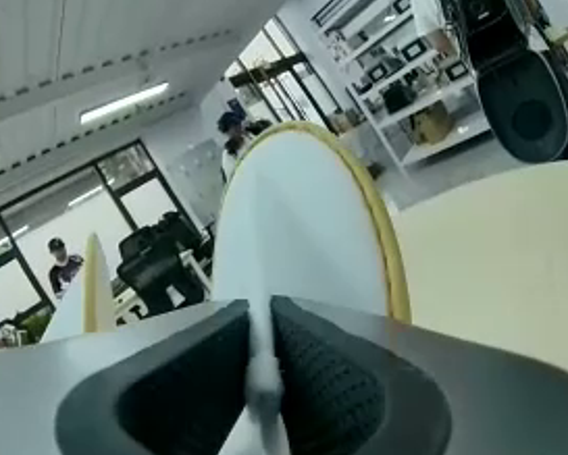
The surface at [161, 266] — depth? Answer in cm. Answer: 246.3 centimeters
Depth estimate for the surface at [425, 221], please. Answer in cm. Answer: 77.1 centimeters
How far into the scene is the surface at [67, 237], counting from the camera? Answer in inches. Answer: 169.9 inches
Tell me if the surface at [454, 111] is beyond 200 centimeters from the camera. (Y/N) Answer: Y
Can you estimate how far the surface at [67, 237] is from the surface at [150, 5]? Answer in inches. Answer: 144.8 inches
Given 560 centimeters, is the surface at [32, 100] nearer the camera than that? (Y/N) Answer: Y
